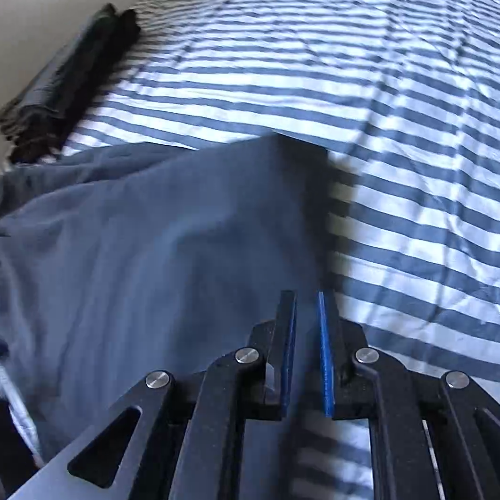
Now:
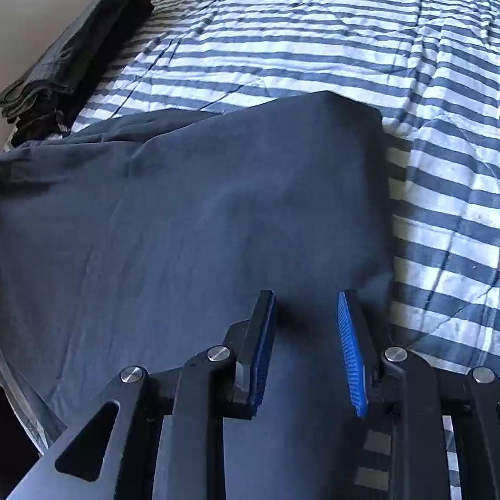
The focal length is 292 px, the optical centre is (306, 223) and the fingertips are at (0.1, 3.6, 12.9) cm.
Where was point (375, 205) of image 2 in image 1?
[309, 244]
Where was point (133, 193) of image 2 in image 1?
[109, 223]
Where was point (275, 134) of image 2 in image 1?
[227, 175]
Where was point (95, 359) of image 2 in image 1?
[86, 377]
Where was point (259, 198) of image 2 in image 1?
[213, 235]
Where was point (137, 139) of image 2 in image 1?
[114, 175]
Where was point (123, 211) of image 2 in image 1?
[101, 239]
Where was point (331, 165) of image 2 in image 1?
[274, 204]
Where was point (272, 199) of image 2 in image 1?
[224, 235]
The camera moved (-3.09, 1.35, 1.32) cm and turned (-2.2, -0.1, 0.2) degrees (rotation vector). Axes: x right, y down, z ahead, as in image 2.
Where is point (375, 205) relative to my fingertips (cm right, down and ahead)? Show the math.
Match in image 1: (309, 244)
Lens distortion: small
Without the rotation = (309, 244) rotated by (2.2, 0.1, -0.2) degrees = (310, 233)
Shift in x = 310 - 375 = -65 px
Pixels from centre = 310 - 306 = 4 px
Depth = (focal length · move right - pixels from centre · move ahead) / shift = (292 · (-3.09) - 4 · 1.32) / (-65) = (-902.28 - 5.28) / (-65) = -907.56 / (-65) = 14.0 cm
Right of the camera = (x - centre x) · depth / focal length = (375 - 306) · 14.0 / 292 = 3.3 cm
Down from the camera = (y - centre y) · depth / focal length = (205 - 223) · 14.0 / 292 = -0.9 cm
Offset = (right, down, depth) - fingertips = (3.3, -0.9, 14.0) - (0.1, 3.6, 12.9) = (3.2, -4.5, 1.1) cm
Between the fingers? no
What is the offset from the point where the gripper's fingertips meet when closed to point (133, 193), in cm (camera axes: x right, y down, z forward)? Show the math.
Match in image 1: (109, 223)
Lens distortion: too large to triangulate
Estimated depth ≈ 16.7 cm
Right of the camera ≈ -11.4 cm
Down from the camera ≈ -2.0 cm
Offset = (right, down, depth) - fingertips = (-11.4, -2.0, 16.7) - (0.1, 3.6, 12.9) = (-11.5, -5.6, 3.8) cm
Between the fingers? no
